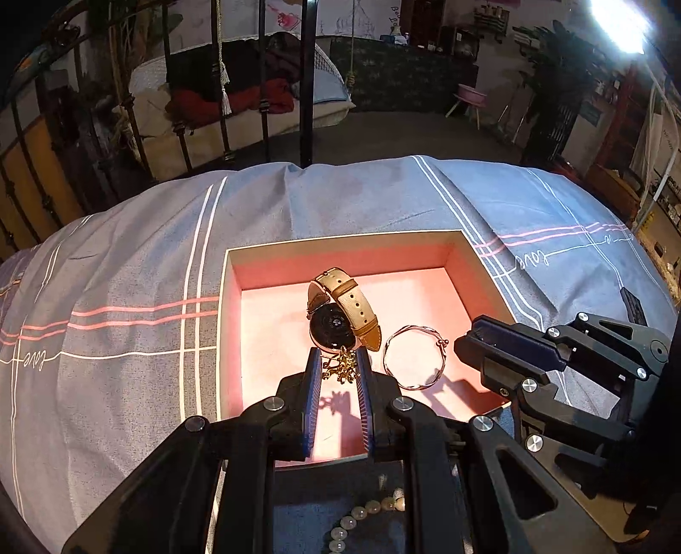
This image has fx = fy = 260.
the point at 459,335 vs the point at 227,254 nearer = the point at 227,254
which farther the pink-lined box located at 264,324 or the point at 387,391 = the pink-lined box located at 264,324
